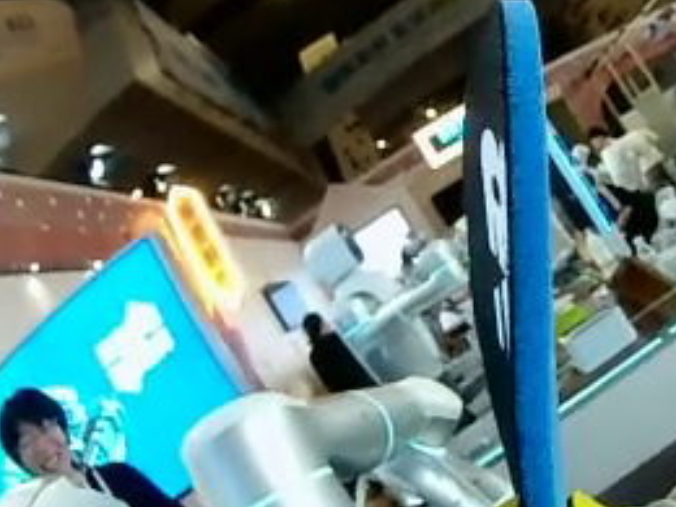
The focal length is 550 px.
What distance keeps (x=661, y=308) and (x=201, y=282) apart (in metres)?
4.467

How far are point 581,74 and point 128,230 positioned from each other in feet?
17.669

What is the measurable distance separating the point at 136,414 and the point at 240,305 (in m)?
4.088

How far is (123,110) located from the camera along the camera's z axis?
4.678 meters

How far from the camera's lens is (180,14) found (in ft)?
18.570

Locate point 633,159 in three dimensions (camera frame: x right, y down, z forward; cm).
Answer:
(281.9, -97.5, 474.2)

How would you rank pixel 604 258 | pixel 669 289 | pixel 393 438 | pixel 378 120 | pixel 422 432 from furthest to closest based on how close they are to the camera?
pixel 378 120 → pixel 604 258 → pixel 669 289 → pixel 422 432 → pixel 393 438

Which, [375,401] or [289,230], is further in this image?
[289,230]

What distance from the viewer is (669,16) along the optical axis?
17.240 ft

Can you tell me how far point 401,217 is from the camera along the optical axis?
275.58 inches

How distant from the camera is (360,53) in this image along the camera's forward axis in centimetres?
684.4

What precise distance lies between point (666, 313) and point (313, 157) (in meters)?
6.592

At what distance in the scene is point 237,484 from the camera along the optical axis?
0.427 meters

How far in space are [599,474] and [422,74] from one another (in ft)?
20.741

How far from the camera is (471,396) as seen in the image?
86.14 inches

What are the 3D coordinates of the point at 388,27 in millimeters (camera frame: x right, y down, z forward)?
(468, -2882, 6655)

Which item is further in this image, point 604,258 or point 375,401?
point 604,258

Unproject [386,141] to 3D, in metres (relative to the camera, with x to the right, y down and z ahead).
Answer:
(0.598, -1.491, 7.294)

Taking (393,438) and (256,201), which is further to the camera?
(256,201)

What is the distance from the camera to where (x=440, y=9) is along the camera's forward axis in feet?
20.940

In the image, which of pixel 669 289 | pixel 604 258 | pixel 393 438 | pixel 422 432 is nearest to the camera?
pixel 393 438

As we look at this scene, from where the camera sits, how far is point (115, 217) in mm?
4507

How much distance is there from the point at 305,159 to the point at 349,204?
0.898 m
